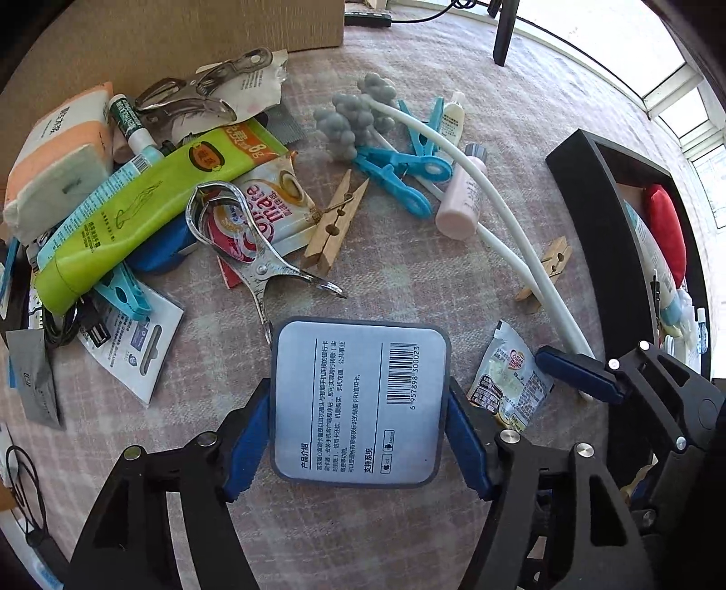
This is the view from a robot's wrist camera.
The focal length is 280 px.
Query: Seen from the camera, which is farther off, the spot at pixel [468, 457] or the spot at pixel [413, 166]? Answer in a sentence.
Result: The spot at pixel [413, 166] is farther.
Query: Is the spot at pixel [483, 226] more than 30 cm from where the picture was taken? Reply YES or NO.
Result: NO
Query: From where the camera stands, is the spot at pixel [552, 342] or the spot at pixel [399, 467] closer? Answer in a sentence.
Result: The spot at pixel [399, 467] is closer.
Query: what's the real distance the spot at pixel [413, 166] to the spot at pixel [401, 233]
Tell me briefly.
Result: Just about 3.7 cm.
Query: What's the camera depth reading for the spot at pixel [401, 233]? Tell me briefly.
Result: 13.6 cm, roughly.
